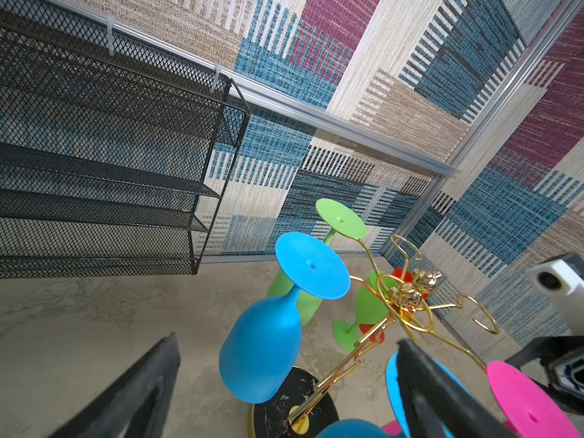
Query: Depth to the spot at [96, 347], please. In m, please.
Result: About 0.371 m.
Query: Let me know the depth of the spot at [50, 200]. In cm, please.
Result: About 38.5 cm.
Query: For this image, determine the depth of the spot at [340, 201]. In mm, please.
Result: About 751 mm.
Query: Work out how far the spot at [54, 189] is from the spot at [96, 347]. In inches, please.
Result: About 9.7 in.
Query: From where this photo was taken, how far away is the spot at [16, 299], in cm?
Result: About 37.3 cm.
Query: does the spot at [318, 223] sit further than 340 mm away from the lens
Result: Yes.
